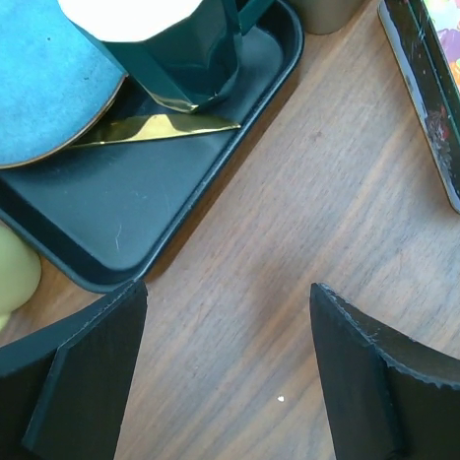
For the fingertips to be even with the black tray @ (x=100, y=210), the arm must advance 12.2 centimetres.
Only counting the approach direction, the blue plate @ (x=20, y=84) is forward of the fingertip plane by 20.6 centimetres.
Aligning the TCP with the black tray @ (x=100, y=210) requires a shift to the left.
Measured left/right from the fingertips, the blue plate @ (x=20, y=84) sits 17.2 centimetres left.
To be in line with the green mug @ (x=179, y=52), the fingertips should slide 2.6 centimetres left.
